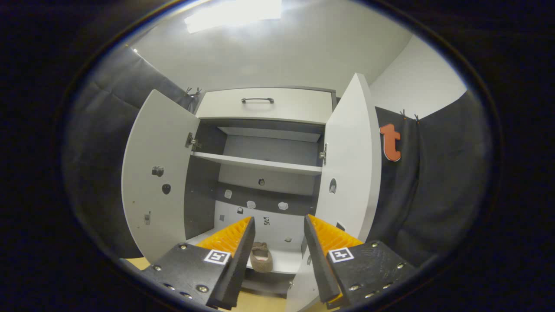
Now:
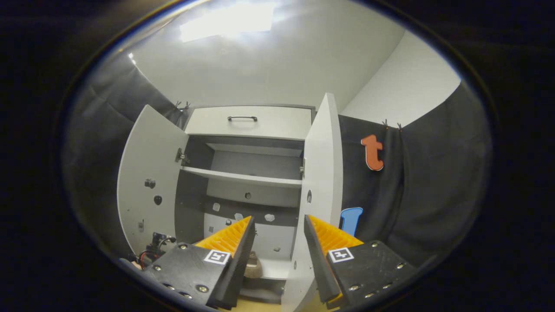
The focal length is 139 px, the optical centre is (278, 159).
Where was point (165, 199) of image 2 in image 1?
[174, 188]
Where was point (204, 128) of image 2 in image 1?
[216, 111]
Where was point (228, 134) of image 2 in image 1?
[242, 117]
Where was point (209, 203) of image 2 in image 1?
[221, 190]
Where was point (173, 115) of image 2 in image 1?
[183, 100]
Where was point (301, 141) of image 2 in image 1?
[322, 125]
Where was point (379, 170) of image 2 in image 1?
[396, 160]
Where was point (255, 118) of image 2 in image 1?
[271, 100]
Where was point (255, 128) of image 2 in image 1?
[271, 110]
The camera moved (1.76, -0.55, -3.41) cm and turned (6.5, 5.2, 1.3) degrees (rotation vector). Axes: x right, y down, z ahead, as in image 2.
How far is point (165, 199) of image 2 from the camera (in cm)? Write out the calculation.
Match in image 1: (174, 188)
Lens distortion: too large to triangulate
Depth ≈ 36.1 cm
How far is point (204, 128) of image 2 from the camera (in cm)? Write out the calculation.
Match in image 1: (216, 111)
Lens distortion: too large to triangulate
Depth ≈ 49.4 cm
